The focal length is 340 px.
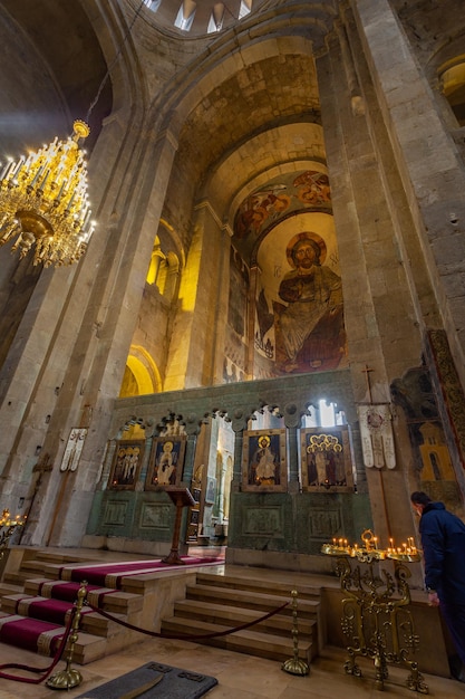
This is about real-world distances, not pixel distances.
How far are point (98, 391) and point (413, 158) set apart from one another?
6976 millimetres

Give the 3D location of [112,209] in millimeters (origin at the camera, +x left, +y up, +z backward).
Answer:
(3447, 4006, -9703)

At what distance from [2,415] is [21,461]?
37.6 inches

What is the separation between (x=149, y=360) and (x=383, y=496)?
816 centimetres

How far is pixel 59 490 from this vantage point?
6.67m

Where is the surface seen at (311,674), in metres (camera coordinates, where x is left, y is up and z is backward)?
(-0.60, -2.48, -2.59)

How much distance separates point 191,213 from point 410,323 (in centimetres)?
1163

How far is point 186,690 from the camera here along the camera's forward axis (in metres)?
2.16

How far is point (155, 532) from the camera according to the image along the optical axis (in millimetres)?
6324

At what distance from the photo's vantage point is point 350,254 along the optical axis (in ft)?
21.3

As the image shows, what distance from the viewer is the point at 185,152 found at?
13.9 m

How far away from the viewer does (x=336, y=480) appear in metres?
5.25

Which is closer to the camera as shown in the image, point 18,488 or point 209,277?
point 18,488

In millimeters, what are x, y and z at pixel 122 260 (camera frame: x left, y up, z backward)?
(2969, 2384, -9117)

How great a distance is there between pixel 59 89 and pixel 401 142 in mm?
14541

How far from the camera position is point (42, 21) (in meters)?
12.0

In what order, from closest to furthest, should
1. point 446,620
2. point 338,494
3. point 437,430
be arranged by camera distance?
point 446,620 < point 437,430 < point 338,494

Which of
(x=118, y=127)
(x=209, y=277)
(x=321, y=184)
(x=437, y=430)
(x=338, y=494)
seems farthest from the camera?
(x=321, y=184)

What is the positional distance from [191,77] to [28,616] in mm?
15431

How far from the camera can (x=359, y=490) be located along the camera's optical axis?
5043mm

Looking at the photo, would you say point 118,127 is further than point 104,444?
Yes

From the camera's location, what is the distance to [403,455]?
4.45 metres
